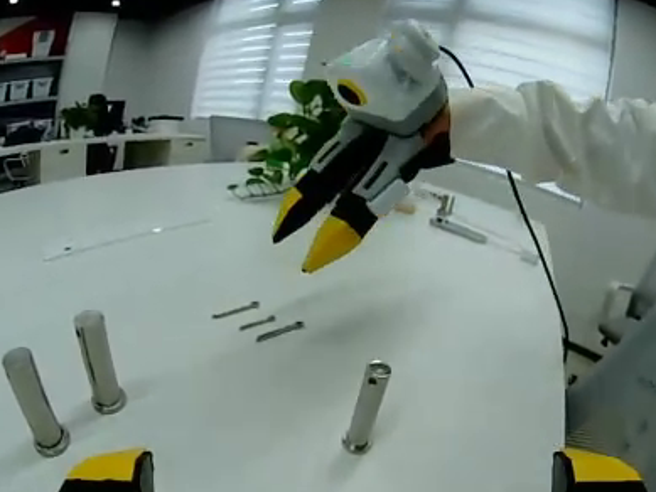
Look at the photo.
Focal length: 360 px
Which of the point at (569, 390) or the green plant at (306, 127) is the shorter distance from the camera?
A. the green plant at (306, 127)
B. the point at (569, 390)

B.

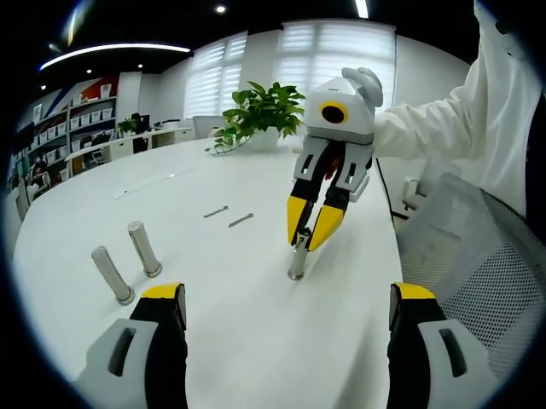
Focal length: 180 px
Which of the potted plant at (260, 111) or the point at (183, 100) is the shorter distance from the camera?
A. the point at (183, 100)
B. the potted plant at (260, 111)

B.

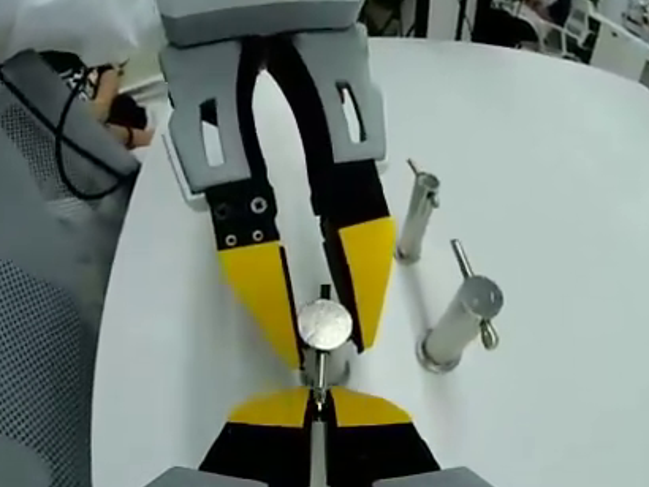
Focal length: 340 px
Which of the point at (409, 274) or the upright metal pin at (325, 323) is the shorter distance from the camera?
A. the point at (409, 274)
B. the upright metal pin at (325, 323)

B.

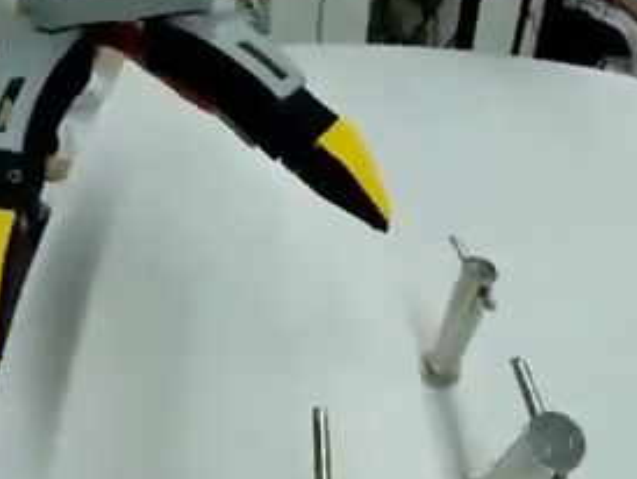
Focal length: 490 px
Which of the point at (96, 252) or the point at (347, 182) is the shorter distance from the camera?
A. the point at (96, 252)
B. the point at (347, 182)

B.

